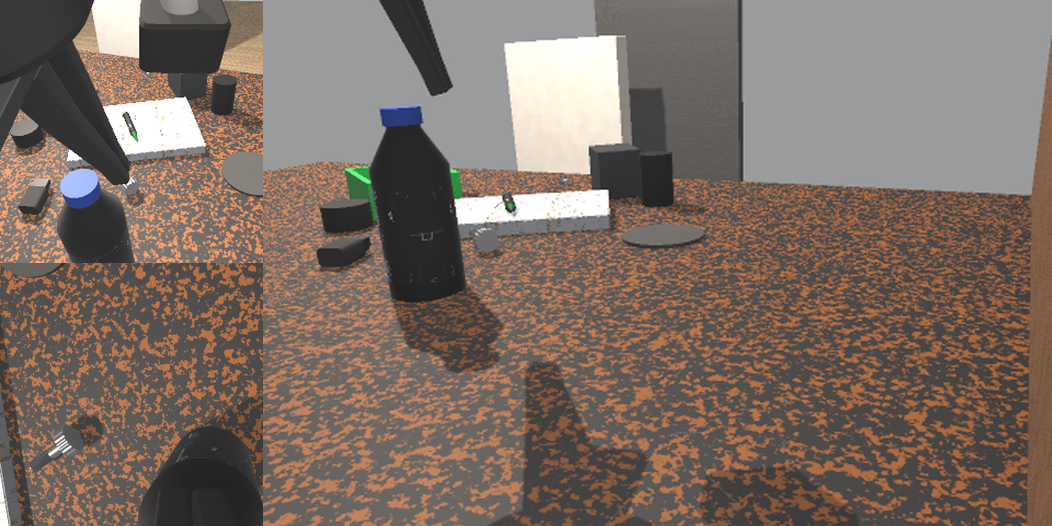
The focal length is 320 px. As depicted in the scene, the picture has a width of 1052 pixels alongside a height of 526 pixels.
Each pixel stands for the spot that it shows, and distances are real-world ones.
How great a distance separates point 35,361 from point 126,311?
0.089 m

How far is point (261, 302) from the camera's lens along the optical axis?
22.7 cm

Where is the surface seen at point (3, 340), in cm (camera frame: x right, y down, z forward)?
(-10.9, -4.6, 29.0)

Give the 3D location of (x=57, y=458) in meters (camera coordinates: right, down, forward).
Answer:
(-0.063, 0.055, 0.285)

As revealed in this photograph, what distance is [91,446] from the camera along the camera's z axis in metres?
0.274

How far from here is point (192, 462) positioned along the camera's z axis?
0.500 ft

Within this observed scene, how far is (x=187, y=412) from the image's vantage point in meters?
0.249

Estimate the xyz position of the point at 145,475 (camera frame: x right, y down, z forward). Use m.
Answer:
(0.012, 0.066, 0.263)

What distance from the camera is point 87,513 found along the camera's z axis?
0.281 m

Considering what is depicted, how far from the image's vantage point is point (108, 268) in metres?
0.258

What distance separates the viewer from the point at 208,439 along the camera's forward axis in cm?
19.8

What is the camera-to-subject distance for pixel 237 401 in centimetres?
23.7

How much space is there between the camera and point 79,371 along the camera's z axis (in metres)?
0.272
